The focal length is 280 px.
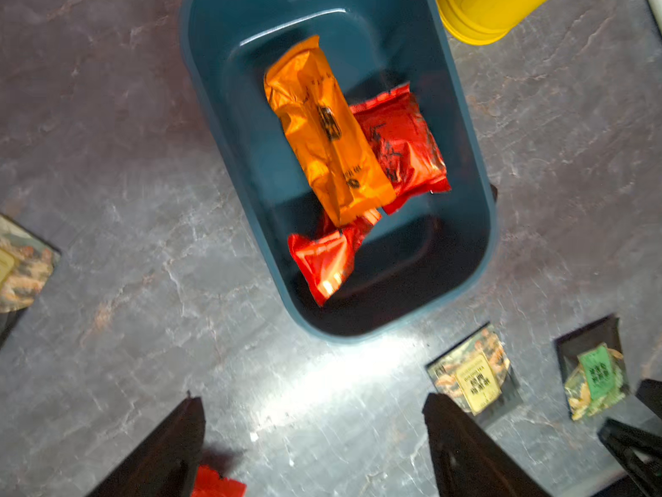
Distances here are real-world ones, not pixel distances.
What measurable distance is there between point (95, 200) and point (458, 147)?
28.1 centimetres

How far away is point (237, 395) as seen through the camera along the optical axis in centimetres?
25.0

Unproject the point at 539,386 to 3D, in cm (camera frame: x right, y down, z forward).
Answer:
(22.1, 13.7, 31.9)

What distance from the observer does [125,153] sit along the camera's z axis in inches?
8.54

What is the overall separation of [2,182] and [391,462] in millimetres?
402

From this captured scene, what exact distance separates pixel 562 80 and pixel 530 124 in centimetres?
5.3

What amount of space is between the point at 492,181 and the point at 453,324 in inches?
5.37

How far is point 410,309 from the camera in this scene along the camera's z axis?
0.691ft

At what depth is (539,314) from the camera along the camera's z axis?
31.2 centimetres

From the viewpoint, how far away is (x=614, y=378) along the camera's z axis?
332 mm

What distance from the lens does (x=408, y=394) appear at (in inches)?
11.27

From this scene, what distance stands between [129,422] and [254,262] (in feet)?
0.538

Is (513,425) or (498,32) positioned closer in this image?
(498,32)

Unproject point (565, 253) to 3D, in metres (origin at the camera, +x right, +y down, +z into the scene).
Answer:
(0.242, 0.005, 0.312)

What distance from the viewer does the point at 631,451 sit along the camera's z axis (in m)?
0.182

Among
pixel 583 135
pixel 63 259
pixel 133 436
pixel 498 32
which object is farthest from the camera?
pixel 583 135

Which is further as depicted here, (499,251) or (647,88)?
(647,88)

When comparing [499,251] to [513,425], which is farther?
[513,425]

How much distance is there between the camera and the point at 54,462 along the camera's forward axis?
0.729 feet

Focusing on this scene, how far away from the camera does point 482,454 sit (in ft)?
0.228

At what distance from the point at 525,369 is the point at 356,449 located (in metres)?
0.193

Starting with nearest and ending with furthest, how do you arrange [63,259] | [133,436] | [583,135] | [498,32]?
[63,259], [133,436], [498,32], [583,135]

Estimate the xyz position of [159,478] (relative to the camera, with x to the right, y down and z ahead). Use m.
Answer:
(-0.042, 0.052, 0.067)
